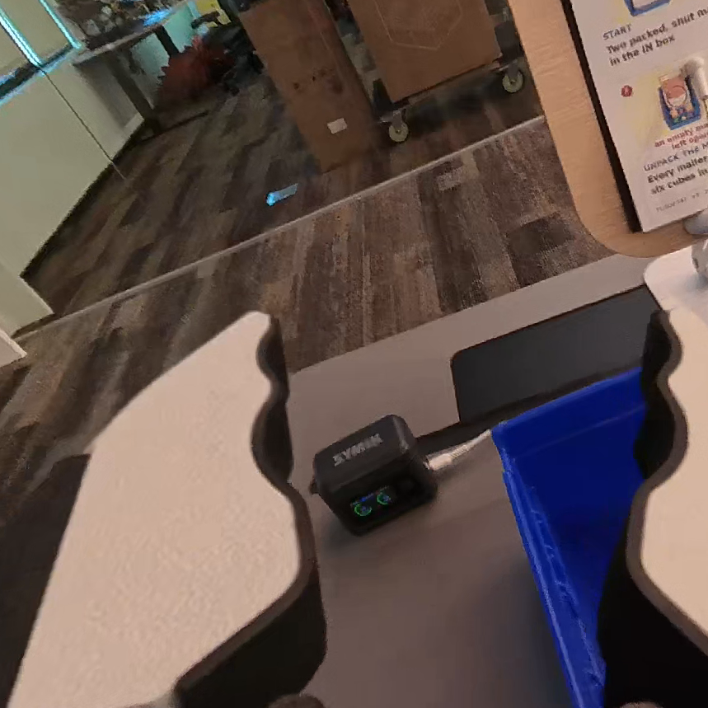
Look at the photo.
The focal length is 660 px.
> Let me know the depth of the spot at pixel [330, 337].
Options: 2171mm | 12450mm | 3886mm | 6955mm
2171mm
> depth of the spot at pixel [115, 162]
Options: 12896mm | 5410mm | 8353mm | 3504mm
5410mm
> Taking the spot at pixel [682, 650] as the reference, how far behind it is the spot at pixel [333, 26] in depth?
Options: 6470mm | 3003mm
3003mm
> Give me the range from the camera to the spot at pixel [501, 339].
Options: 1041mm | 598mm | 1811mm
598mm
> If I'm looking through this camera, how far away is the spot at pixel [260, 693]?
Options: 19mm | 72mm | 37mm
72mm
> Depth to the spot at pixel [593, 302], please.
Options: 1355mm | 579mm | 885mm
579mm
> Please estimate how far the spot at pixel [115, 162] lies from the spot at pixel [682, 650].
Options: 3034mm | 5798mm | 1587mm | 830mm
5798mm
> Distance between the spot at pixel [593, 302] and the spot at pixel [501, 339] please
Options: 159mm | 277mm | 92mm
92mm
